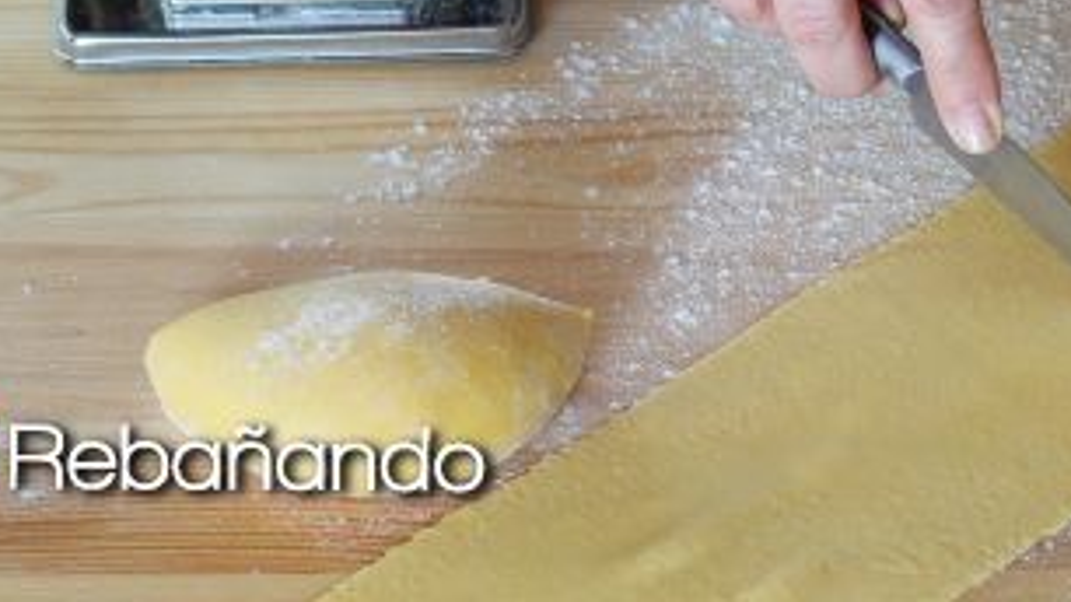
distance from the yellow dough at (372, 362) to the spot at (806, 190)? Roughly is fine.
Close to 13 cm.
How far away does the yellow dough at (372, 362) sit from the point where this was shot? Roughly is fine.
That's 104 cm.
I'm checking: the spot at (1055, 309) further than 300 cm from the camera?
no
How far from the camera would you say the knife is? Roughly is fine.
It's about 108 cm away.
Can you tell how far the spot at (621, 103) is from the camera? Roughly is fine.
Depth: 113 cm.
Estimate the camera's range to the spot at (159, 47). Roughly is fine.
Estimated at 113 cm.
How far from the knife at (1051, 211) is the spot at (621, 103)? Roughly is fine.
Straight line: 13 cm.
